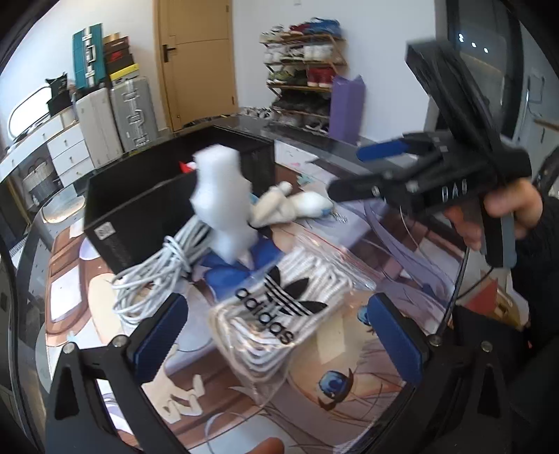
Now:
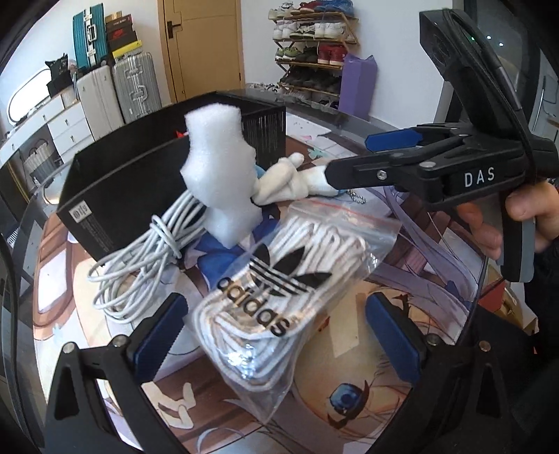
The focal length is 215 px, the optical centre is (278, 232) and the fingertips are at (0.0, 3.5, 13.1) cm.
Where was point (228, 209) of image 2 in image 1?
[229, 231]
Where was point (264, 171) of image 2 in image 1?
[258, 199]
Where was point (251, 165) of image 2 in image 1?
[248, 194]
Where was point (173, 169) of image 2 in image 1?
[181, 196]
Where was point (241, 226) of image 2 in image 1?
[240, 245]
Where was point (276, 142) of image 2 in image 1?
[268, 172]
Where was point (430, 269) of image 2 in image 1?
[406, 275]
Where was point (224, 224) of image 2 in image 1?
[226, 243]
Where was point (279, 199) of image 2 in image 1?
[271, 222]
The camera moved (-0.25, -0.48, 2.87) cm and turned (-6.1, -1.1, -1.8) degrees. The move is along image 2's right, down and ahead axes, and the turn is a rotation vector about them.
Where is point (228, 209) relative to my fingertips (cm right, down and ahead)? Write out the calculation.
Same point in image 1: (229, 231)
Lens distortion: small
Corrected for the turn = (229, 231) rotated by (6.1, 1.1, 1.8) degrees = (233, 207)
Disparity in x = 233 - 228 = 5 px, too small to triangulate
Depth ~ 12.2 cm
Right of the camera = (x - centre x) * depth / focal length = (228 - 278) * 12.2 / 215 = -2.8 cm
Down from the camera = (y - centre y) * depth / focal length = (209 - 232) * 12.2 / 215 = -1.3 cm
From the fingertips = (right, down, depth) - fingertips = (-2.8, -1.3, 12.2) - (0.0, 3.5, 13.1) = (-2.8, -4.8, -0.9) cm
Between the fingers? no
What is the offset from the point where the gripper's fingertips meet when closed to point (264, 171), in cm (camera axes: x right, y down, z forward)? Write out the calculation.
Same point in image 1: (258, 199)
Lens distortion: small
Corrected for the turn = (258, 199) rotated by (6.1, 1.1, 1.8) degrees = (263, 175)
Disparity in y = 175 - 171 = 4 px, too small to triangulate
Depth ~ 14.8 cm
Right of the camera = (x - centre x) * depth / focal length = (264 - 278) * 14.8 / 215 = -1.0 cm
Down from the camera = (y - centre y) * depth / focal length = (171 - 232) * 14.8 / 215 = -4.2 cm
From the fingertips = (right, down, depth) - fingertips = (-1.0, -4.2, 14.8) - (0.0, 3.5, 13.1) = (-1.0, -7.7, 1.7) cm
Between the fingers? no
